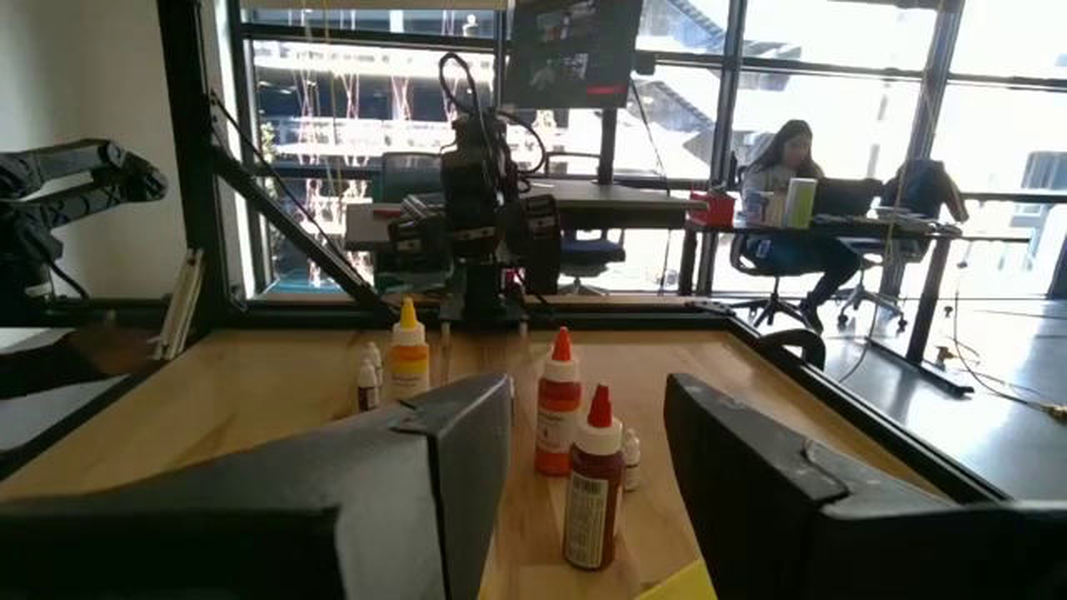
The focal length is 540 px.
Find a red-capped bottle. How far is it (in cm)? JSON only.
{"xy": [597, 465], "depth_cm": 31.9}
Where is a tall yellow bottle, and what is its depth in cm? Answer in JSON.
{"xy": [409, 352], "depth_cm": 47.9}
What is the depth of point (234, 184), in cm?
67.6
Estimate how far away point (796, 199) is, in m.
2.416
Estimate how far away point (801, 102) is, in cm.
355.3
